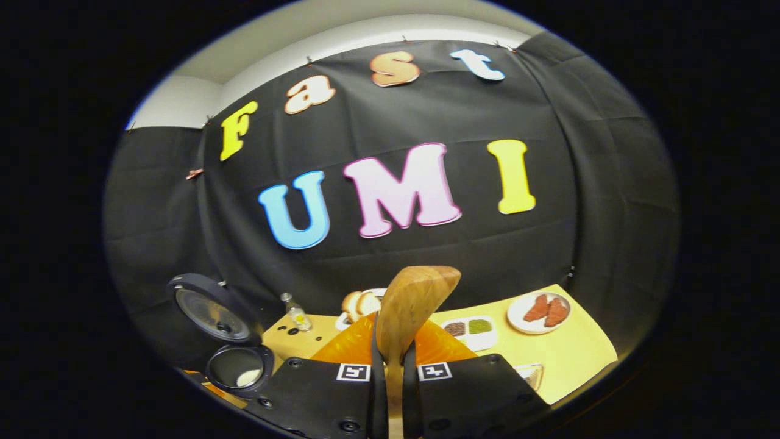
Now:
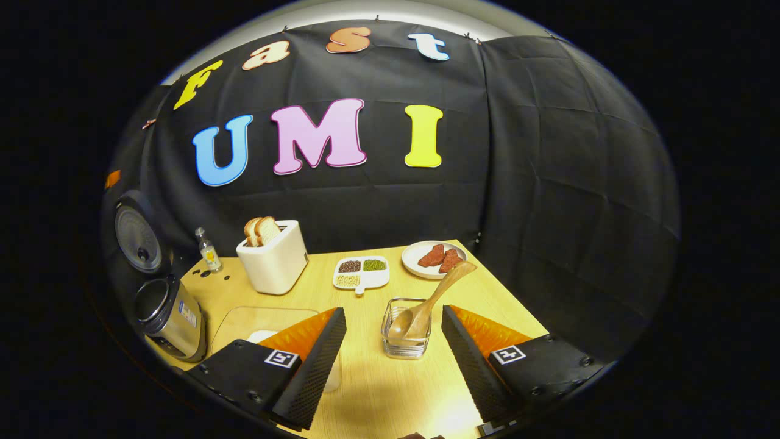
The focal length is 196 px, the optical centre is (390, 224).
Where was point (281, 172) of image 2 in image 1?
[369, 235]
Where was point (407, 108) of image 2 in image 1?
[489, 146]
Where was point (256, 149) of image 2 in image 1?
[335, 209]
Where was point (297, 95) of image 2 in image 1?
[365, 143]
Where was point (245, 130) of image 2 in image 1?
[318, 189]
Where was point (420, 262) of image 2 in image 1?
[526, 317]
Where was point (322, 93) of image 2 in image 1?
[393, 139]
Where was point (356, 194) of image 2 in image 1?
[455, 251]
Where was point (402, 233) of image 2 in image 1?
[501, 284]
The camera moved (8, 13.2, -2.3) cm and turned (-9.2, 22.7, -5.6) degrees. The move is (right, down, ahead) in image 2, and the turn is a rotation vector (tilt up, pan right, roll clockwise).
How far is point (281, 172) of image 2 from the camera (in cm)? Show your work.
Match in image 1: (369, 235)
Lens distortion: too large to triangulate
Depth ~ 61.0 cm
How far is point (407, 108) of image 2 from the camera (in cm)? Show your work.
Match in image 1: (489, 146)
Lens distortion: too large to triangulate
Depth ~ 65.2 cm
